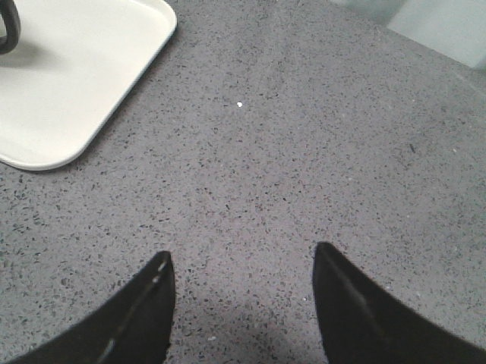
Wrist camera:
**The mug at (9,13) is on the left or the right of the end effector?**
For the mug at (9,13), it's left.

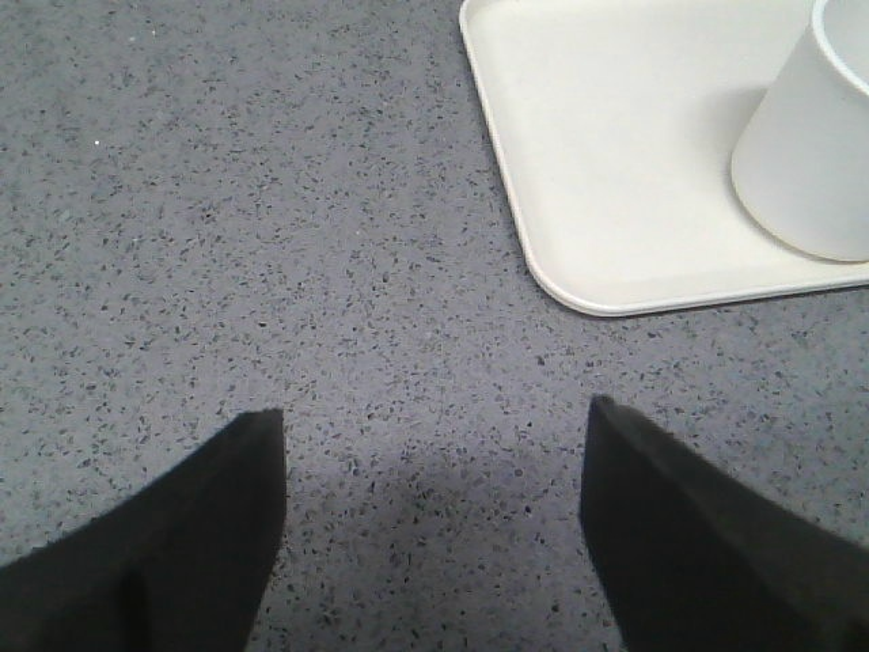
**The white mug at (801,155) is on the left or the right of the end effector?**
For the white mug at (801,155), it's right.

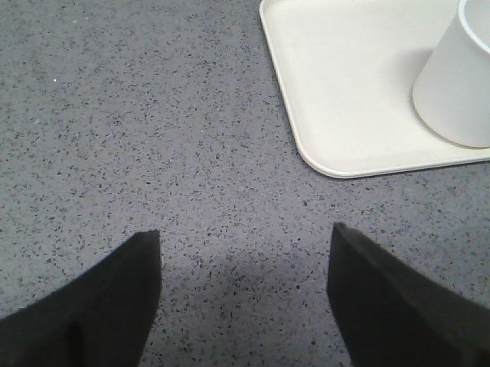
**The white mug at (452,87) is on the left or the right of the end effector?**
For the white mug at (452,87), it's right.

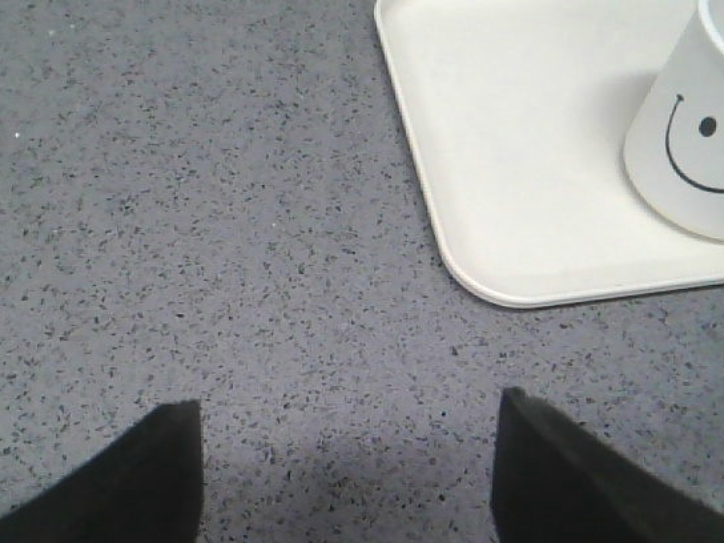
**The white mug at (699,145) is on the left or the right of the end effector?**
For the white mug at (699,145), it's right.

